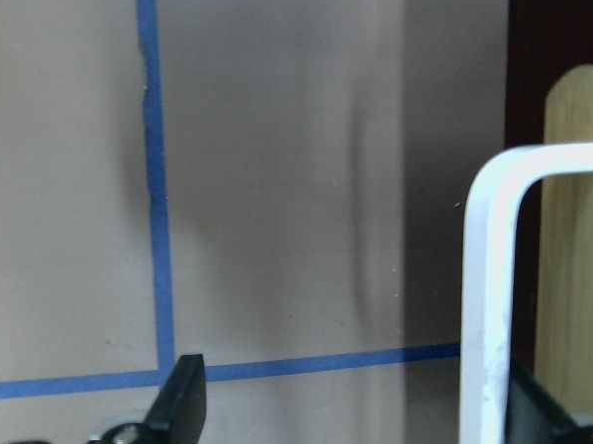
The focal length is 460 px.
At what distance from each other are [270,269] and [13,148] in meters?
0.149

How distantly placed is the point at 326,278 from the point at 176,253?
0.291 feet

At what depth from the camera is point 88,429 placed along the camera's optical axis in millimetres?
261

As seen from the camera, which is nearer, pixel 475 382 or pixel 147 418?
pixel 147 418

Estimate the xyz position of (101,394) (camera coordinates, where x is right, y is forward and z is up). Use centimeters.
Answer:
(-11.0, 25.9, -9.7)

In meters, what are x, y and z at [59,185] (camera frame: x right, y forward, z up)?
(-0.124, 0.240, 0.019)

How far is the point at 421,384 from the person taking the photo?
0.301 meters

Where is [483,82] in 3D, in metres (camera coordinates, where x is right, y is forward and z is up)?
(0.115, 0.281, 0.086)

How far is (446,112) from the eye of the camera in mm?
279

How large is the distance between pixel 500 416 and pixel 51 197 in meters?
0.226

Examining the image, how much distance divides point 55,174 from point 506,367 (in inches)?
8.83

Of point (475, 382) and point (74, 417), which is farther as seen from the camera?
point (74, 417)

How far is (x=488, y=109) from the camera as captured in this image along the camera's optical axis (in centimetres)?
28.4

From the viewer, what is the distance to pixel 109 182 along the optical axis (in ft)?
0.803

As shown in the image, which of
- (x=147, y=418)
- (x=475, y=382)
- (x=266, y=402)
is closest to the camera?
(x=147, y=418)

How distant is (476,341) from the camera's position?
135 millimetres

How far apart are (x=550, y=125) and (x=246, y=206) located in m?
0.155

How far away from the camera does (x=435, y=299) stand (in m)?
0.295

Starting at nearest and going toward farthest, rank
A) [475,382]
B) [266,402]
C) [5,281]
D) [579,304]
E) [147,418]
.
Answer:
[147,418], [475,382], [579,304], [5,281], [266,402]

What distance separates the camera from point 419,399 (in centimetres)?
30.2

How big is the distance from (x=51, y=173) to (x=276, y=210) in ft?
0.394

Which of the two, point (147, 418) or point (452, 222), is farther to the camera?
point (452, 222)

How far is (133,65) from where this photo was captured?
0.239 meters
